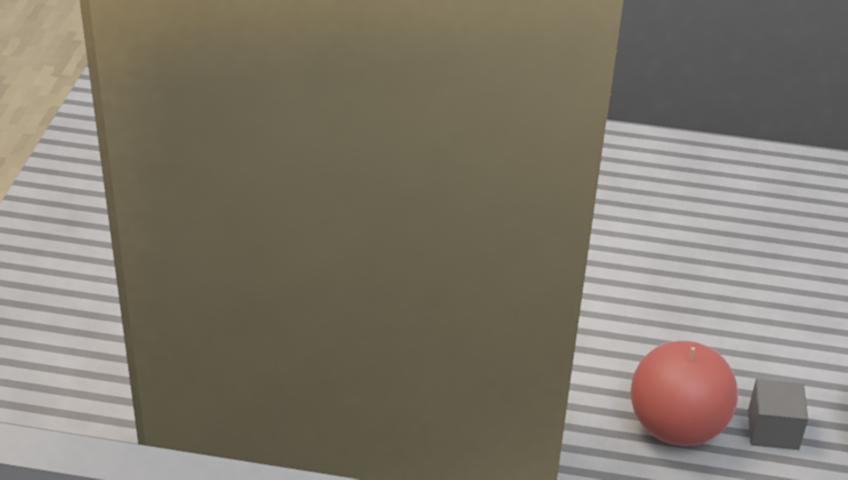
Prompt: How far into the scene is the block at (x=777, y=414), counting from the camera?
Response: 116.0 centimeters

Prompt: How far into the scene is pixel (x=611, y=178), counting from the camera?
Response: 144.0 centimeters

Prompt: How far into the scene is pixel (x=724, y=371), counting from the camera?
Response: 115.0 centimeters

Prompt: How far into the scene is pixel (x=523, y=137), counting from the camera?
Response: 73.8 centimeters

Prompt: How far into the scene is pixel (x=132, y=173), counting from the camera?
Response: 72.5 centimeters

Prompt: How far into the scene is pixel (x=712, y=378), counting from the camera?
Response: 114.0 centimeters

